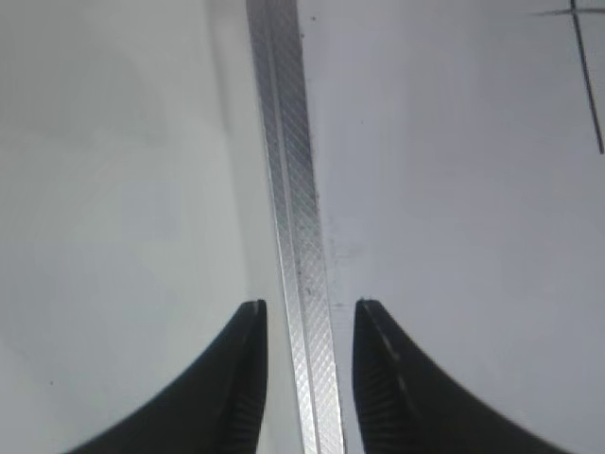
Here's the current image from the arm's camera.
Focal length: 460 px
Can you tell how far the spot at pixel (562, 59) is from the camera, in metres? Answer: Roughly 0.174 m.
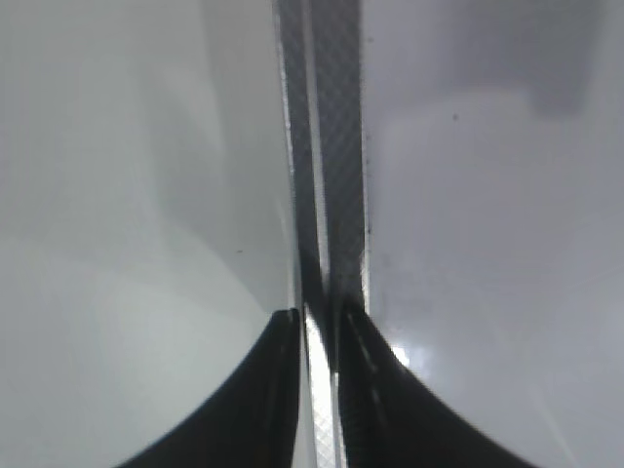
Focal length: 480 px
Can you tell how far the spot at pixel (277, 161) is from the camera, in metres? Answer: Roughly 0.113 m.
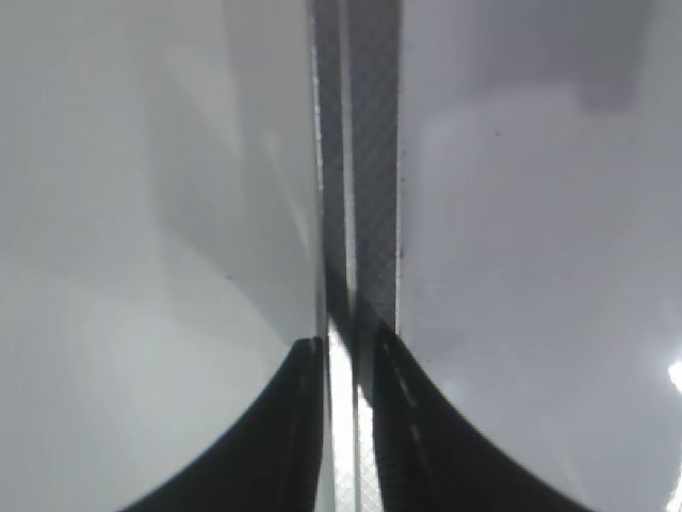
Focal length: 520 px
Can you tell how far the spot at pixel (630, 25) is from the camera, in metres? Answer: Roughly 0.105 m.
